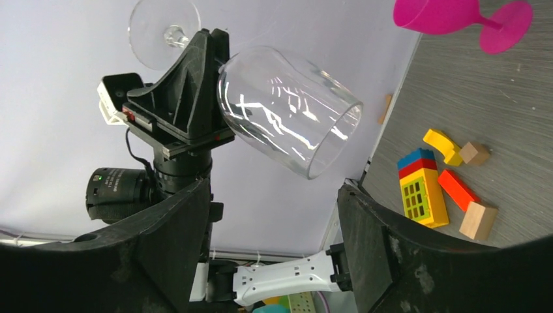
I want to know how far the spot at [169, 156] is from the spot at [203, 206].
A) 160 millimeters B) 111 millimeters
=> B)
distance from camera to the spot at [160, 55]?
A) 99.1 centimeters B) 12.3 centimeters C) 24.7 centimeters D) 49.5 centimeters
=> C)
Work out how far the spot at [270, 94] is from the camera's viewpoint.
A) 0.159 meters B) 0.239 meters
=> A)
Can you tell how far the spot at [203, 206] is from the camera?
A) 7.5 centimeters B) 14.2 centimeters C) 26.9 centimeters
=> B)
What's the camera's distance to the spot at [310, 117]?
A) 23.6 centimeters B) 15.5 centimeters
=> B)
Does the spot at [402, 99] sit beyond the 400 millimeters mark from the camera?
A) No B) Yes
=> B)
